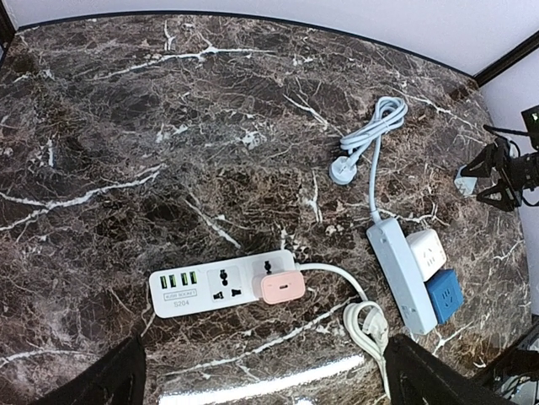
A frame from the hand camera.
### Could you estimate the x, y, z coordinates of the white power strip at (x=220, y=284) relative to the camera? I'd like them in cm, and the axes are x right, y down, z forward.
[-4.4, 8.4, 29.1]

